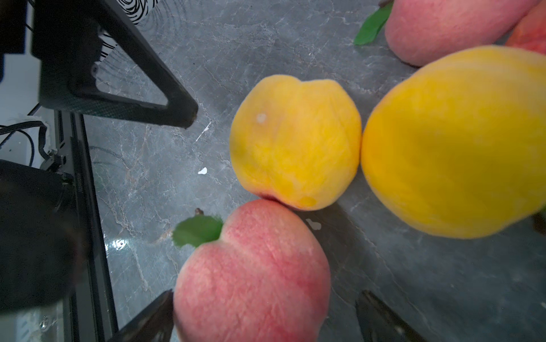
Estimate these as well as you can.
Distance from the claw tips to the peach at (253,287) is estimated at 2.5 cm.
